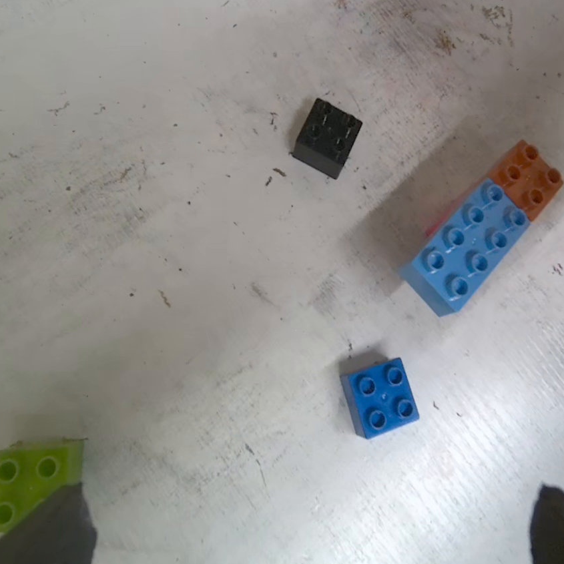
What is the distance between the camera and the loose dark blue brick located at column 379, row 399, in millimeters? About 233 mm.
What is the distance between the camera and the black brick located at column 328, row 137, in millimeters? About 261 mm.
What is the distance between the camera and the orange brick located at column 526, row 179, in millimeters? About 234 mm.
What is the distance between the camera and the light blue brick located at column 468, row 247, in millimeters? About 217 mm.
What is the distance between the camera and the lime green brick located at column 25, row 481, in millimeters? About 196 mm.
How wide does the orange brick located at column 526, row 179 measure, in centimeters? Something like 3 cm.
